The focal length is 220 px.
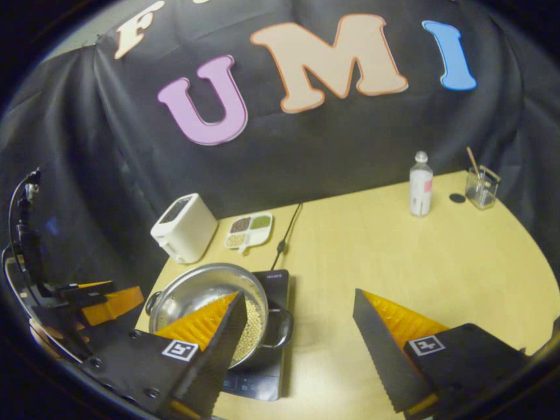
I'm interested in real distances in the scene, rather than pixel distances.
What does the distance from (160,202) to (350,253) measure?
77.2 cm

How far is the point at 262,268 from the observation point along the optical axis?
1.748 feet

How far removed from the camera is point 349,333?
305mm

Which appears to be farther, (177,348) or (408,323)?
(408,323)

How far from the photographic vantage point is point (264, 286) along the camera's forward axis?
411mm

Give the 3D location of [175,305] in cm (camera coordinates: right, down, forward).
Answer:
(-23.4, 23.4, 37.6)

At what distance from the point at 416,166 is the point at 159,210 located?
38.29 inches

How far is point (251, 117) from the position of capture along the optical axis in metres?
0.54

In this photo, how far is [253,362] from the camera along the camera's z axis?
259 mm

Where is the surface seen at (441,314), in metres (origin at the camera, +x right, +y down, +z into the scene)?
(0.284, 0.217, 0.249)

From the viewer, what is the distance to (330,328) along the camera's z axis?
0.33 meters

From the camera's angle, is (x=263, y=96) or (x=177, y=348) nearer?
(x=177, y=348)

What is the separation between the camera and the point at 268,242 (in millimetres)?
616

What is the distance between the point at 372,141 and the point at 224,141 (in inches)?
17.35

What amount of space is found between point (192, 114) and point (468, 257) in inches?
33.57

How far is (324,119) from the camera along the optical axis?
0.52 meters
